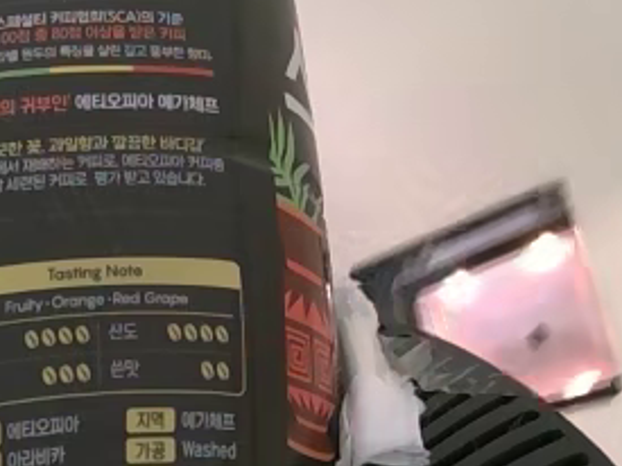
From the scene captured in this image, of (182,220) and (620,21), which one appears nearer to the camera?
(182,220)

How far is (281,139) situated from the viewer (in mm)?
109

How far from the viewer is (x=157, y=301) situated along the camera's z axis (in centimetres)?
9.2

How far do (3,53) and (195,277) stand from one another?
0.114 ft

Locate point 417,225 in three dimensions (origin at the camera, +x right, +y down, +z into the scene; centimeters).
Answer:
(2.6, -0.1, 23.5)

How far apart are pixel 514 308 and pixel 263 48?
12.4cm

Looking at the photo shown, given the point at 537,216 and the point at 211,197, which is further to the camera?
the point at 537,216

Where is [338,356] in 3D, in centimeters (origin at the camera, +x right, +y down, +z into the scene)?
(0.3, 1.5, 10.7)

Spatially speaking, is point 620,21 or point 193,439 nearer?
point 193,439

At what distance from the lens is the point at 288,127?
0.11 meters

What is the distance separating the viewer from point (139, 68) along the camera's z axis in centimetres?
10.2

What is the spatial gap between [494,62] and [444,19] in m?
0.02

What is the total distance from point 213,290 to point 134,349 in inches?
0.44

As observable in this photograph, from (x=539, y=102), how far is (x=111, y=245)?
15.0cm

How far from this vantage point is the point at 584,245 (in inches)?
8.26

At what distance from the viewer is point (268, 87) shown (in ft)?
0.36

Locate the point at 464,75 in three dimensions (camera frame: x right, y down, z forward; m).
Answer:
(0.037, -0.038, 0.234)

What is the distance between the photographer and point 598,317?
0.20 meters

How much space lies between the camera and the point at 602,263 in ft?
0.68

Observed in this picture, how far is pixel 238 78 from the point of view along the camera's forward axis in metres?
0.11
